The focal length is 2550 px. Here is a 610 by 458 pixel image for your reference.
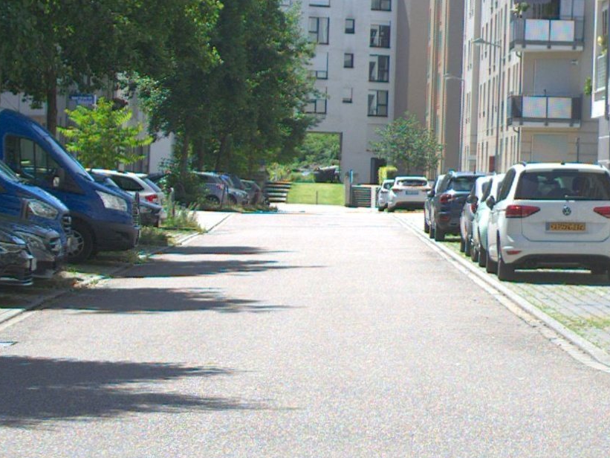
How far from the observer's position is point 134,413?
15422mm

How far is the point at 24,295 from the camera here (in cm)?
2938

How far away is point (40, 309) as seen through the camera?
27.4m

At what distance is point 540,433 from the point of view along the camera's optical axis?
1447 centimetres

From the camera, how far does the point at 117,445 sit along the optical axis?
13.4 m

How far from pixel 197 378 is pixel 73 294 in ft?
40.2

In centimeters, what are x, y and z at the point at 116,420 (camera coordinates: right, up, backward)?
(-109, -110, -1479)

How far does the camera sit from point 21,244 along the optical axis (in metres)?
28.4

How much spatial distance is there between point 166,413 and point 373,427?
1439 millimetres

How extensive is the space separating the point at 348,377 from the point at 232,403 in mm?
2224

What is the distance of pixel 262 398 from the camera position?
1667 centimetres

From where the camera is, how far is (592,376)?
18.6m

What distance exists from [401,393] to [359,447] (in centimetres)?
340

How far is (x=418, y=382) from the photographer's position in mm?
17945

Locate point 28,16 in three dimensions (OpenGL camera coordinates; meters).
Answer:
(-3.37, 2.57, -31.21)

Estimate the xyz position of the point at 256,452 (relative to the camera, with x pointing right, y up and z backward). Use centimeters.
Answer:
(-25, -114, -1307)

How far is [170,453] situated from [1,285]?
16.0 metres
